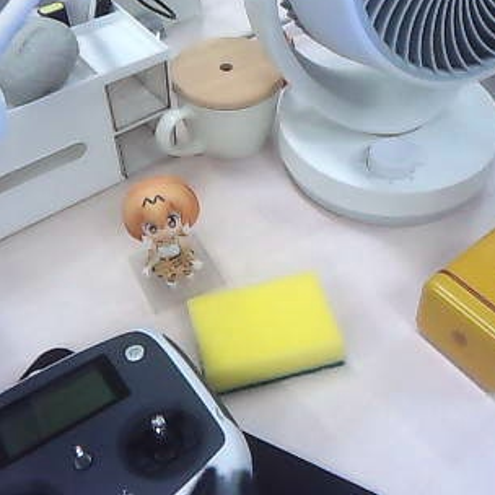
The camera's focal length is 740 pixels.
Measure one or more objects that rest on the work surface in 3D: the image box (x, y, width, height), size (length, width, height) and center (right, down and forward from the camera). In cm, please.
1. anime figurine: [122, 176, 80, 112]; [5.1, 3.9, 9.7]; [-6.3, -0.5, 57.3] cm

